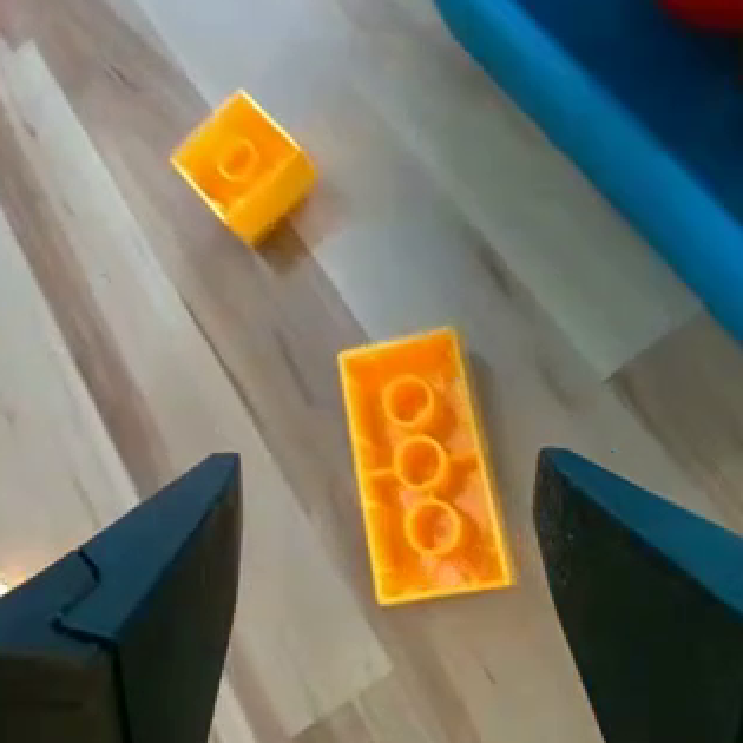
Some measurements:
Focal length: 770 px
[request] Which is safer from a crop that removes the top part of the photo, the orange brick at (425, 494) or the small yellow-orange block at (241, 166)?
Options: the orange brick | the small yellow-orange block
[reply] the orange brick
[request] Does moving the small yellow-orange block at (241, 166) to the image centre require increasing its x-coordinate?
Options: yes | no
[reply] yes
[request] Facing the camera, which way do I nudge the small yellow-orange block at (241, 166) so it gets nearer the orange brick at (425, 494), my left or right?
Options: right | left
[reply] left
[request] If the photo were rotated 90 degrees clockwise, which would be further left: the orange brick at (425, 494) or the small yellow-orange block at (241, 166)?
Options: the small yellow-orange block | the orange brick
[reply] the orange brick
